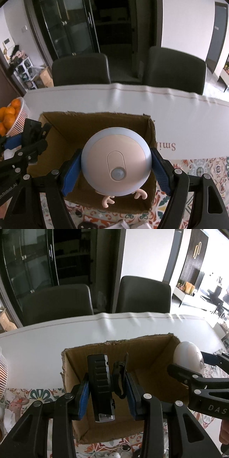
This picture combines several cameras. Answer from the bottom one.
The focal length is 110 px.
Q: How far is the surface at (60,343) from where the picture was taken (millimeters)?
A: About 353 mm.
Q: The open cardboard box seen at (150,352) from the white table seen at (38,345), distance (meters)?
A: About 0.381 m.
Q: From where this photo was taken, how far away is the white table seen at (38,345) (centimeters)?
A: About 33.5 cm.
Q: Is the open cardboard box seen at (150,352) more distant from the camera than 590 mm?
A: No.
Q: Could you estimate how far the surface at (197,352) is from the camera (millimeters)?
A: About 125 mm.
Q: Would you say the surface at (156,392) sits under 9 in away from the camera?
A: No.
